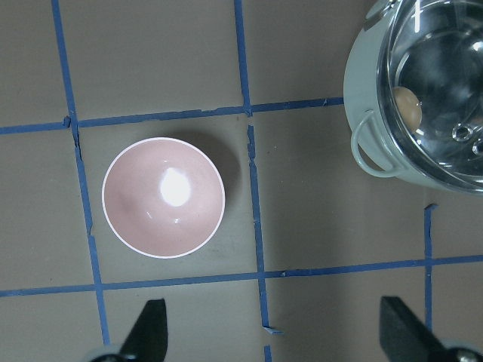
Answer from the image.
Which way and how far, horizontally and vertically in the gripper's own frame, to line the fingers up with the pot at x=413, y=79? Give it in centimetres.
19.4 right; 15.3 up
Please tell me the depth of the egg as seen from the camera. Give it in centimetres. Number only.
38.7
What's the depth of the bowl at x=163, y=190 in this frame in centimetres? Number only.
48.4
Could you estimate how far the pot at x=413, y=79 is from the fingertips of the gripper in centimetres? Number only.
38.1
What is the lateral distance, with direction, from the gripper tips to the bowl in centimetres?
12.6 left
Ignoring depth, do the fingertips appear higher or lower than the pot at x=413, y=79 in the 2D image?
lower
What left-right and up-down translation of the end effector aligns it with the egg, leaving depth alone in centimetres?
16.8 right; 11.8 up
